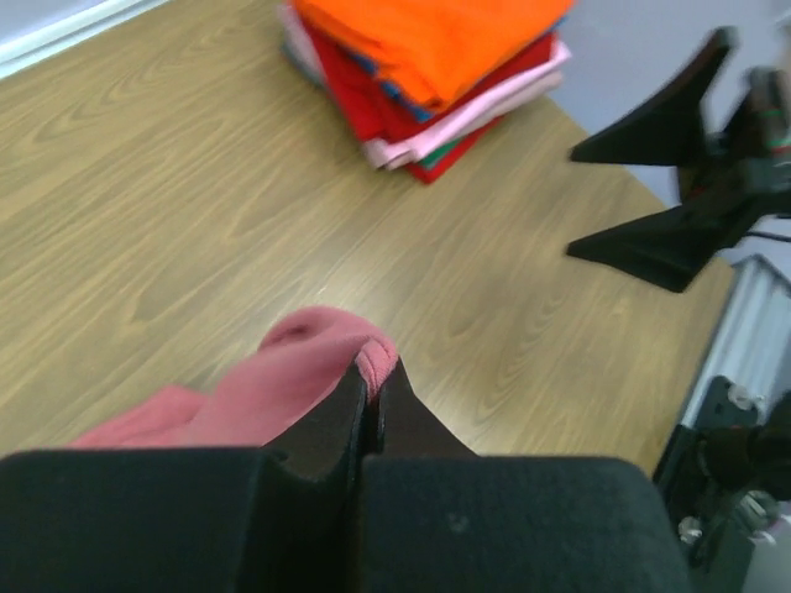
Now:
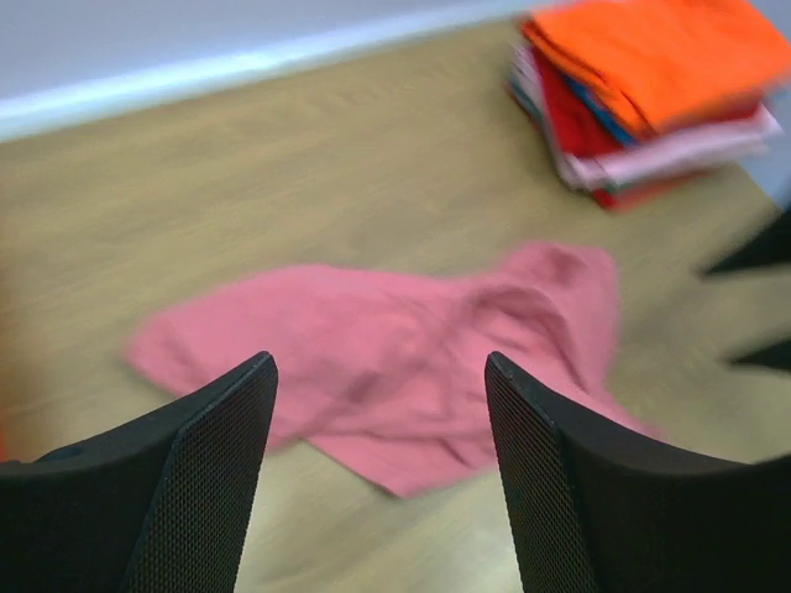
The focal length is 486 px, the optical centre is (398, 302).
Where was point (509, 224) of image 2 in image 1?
[321, 228]
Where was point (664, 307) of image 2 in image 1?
[498, 273]
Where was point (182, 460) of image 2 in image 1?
on the gripper
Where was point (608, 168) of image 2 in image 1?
[409, 139]
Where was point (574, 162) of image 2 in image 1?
[373, 141]
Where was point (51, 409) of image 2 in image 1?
out of view
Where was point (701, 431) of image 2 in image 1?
[552, 390]
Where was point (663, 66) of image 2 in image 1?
[441, 19]
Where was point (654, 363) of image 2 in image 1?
[499, 337]
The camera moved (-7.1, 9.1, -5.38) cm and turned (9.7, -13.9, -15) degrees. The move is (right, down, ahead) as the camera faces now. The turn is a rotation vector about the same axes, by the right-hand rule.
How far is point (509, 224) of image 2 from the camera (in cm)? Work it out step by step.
Match in image 1: (321, 228)
Lens distortion: small
With the camera's turn undone = (321, 228) rotated by (-9.7, 13.9, 15) degrees = (450, 309)
Disparity in y = 309 - 224 = 85 px
Pixels from centre = 309 - 302 = 7 px
Depth = (focal length * move down - pixels from centre * move ahead) / disparity = (486 * 9.1 - 7 * (-5.38)) / 85 = (4422.6 - (-37.66)) / 85 = 4460.26 / 85 = 52.5 cm
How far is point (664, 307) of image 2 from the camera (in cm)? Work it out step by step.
Match in image 1: (498, 273)
Lens distortion: small
With the camera's turn undone = (498, 273) rotated by (-9.7, 13.9, 15) degrees = (624, 402)
Disparity in y = 402 - 307 = 95 px
Pixels from centre = 402 - 302 = 100 px
Depth = (focal length * move down - pixels from centre * move ahead) / disparity = (486 * 9.1 - 100 * (-5.38)) / 95 = (4422.6 - (-538)) / 95 = 4960.6 / 95 = 52.2 cm
